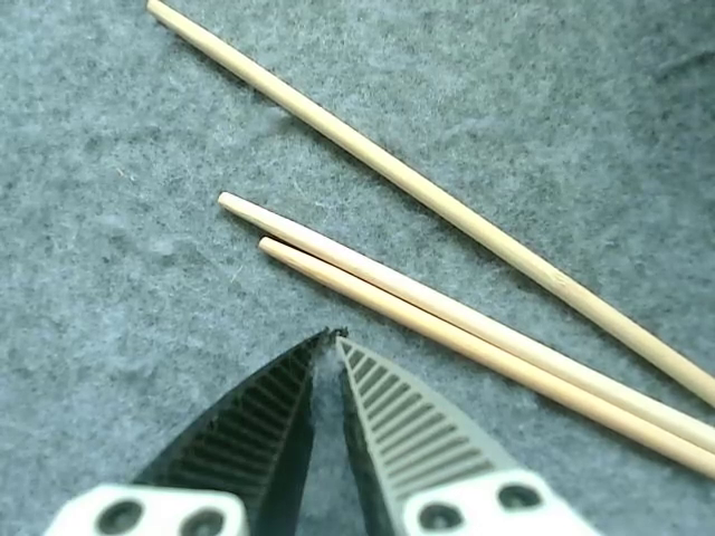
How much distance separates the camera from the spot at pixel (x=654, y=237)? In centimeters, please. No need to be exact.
roughly 13 centimeters
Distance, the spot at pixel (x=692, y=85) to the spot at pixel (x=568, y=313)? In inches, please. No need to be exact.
roughly 3 inches
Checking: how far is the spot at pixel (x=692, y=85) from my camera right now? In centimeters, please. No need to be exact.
roughly 13 centimeters
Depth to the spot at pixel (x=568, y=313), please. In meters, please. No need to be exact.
roughly 0.13 meters
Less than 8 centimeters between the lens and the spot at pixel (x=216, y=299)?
no
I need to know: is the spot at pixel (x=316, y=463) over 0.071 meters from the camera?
yes
